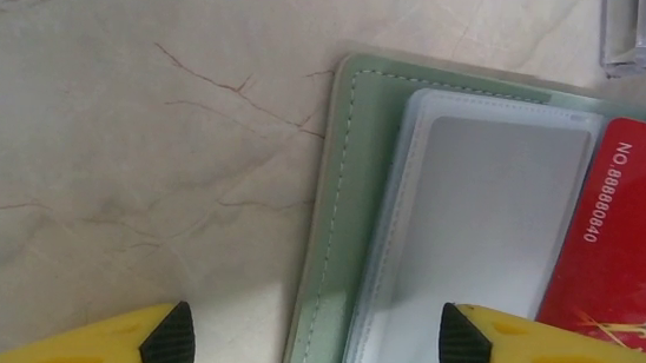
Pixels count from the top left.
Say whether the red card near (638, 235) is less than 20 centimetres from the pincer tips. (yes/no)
yes
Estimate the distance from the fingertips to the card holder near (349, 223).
roughly 23 millimetres
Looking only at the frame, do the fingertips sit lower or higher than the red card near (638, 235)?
lower
